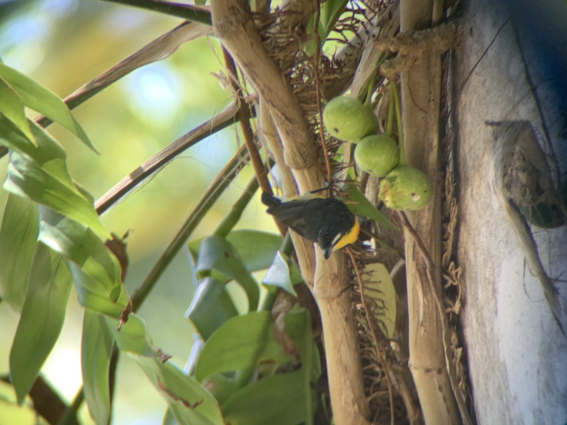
Q1. Does the camera see the broad green leaf near (x=39, y=318) from a shorter distance than the cluster of green fruit near (x=377, y=153)?
A. No B. Yes
A1. A

Q2. the camera and point (x=521, y=88) less than 150 centimetres apart?
A. No B. Yes
A2. B

Q3. I'd like to know the distance between the broad green leaf near (x=39, y=318) and the small bird near (x=316, y=219).
A. 148.9 centimetres B. 38.1 centimetres C. 75.3 centimetres D. 294.5 centimetres
A3. B

Q4. Work out how far the green fruit near (x=405, y=189) is from the camera's viewpoint.
A. 77.5 centimetres B. 142.1 centimetres
A4. A

Q5. From this vantage point, how far off is the small bird near (x=316, y=219)?
A. 79.2 centimetres B. 42.7 centimetres
A5. A

